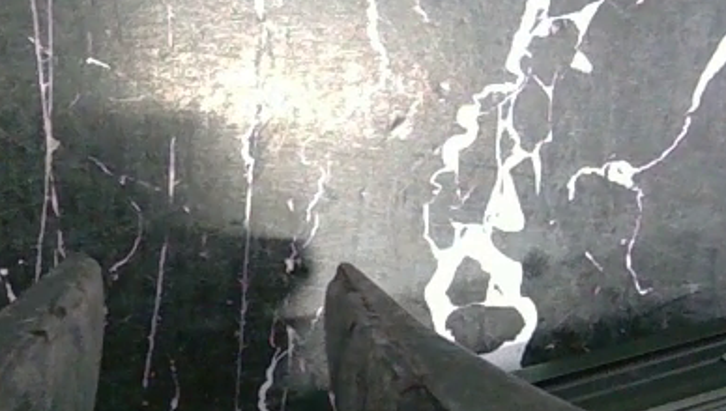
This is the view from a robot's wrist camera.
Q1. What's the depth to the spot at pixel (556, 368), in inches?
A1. About 7.1 in from the camera.

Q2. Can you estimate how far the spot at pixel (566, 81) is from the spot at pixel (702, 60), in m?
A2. Approximately 0.032 m.

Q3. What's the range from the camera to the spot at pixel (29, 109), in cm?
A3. It's roughly 13.5 cm from the lens.

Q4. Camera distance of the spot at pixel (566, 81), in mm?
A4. Roughly 172 mm.

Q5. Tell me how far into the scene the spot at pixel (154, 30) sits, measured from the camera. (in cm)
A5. Its depth is about 14.1 cm.

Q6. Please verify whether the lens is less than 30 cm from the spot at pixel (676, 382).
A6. Yes

